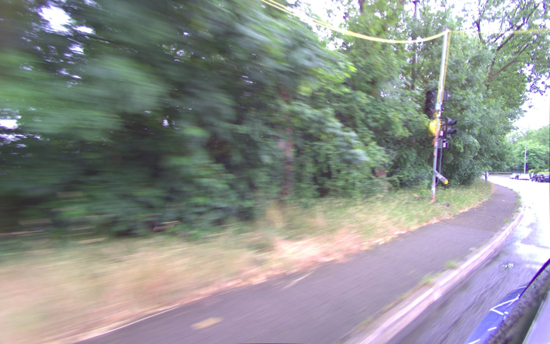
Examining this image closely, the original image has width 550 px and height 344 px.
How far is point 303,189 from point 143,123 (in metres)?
3.62

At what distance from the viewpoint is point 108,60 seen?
2221mm

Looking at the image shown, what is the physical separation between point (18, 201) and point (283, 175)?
481 cm

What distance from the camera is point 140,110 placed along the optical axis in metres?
2.58

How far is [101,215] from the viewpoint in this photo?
392cm

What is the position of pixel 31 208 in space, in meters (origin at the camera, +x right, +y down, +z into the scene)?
(-3.26, 0.52, 3.87)

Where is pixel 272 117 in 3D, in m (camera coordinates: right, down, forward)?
(0.02, -1.07, 6.20)

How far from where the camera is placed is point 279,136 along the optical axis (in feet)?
18.4

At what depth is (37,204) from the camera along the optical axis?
3.93m

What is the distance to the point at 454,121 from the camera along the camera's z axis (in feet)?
36.9

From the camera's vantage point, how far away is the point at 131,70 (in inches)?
95.3

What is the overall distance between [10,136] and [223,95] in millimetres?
2772

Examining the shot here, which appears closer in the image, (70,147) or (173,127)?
(70,147)

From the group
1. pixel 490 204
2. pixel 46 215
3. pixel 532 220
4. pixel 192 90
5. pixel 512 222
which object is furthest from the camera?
pixel 490 204

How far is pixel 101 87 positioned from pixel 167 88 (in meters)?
0.84

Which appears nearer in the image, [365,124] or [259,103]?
[259,103]

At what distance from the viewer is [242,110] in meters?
6.17

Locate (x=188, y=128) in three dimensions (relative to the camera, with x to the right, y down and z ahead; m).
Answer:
(-0.96, -0.44, 3.29)

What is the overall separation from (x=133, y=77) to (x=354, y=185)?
6.36 meters

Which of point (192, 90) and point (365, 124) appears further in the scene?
point (365, 124)

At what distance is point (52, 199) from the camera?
3.88 meters

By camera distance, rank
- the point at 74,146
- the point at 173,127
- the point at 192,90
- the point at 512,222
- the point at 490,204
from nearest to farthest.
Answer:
the point at 192,90, the point at 74,146, the point at 173,127, the point at 512,222, the point at 490,204

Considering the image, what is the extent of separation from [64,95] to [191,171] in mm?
1762
